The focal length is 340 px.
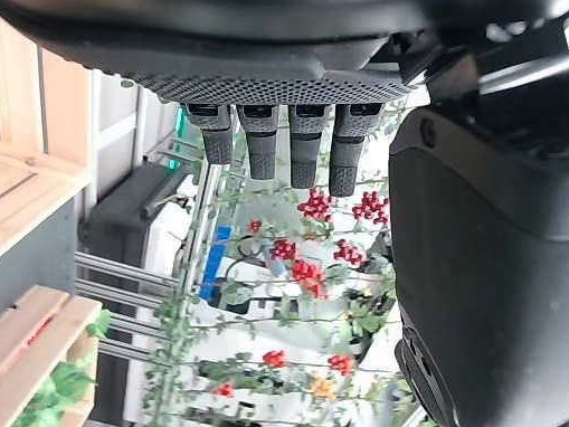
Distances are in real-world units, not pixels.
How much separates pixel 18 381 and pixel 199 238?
0.521 metres

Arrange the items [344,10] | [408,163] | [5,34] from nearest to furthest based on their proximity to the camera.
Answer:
[344,10] < [408,163] < [5,34]

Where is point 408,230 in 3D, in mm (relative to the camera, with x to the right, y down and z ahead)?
(31, 4, 86)

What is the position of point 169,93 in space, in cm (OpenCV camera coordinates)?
(-3.1, -3.3, 9.2)

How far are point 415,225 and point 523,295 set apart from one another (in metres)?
0.026

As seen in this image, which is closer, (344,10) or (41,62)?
(344,10)

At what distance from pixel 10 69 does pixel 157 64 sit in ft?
1.685

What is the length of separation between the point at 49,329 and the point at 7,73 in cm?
47.2

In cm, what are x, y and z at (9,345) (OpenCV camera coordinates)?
(-49.0, 23.6, 60.1)

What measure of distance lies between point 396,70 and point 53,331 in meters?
0.789

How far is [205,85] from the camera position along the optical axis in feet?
0.290

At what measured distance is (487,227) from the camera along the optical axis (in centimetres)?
6.2

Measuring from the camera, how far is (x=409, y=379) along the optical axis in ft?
0.382

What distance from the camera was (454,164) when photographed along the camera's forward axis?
66 millimetres

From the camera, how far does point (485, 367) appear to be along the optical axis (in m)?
0.074

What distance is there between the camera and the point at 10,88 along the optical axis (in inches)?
17.27

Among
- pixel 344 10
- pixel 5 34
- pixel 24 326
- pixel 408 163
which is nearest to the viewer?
pixel 344 10

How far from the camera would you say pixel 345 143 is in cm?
16.2

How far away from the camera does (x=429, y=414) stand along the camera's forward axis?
10.3cm

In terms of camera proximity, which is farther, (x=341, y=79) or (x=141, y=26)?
(x=341, y=79)

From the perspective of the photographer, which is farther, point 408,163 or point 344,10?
point 408,163

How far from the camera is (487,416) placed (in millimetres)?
78

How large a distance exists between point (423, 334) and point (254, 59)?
8.1cm
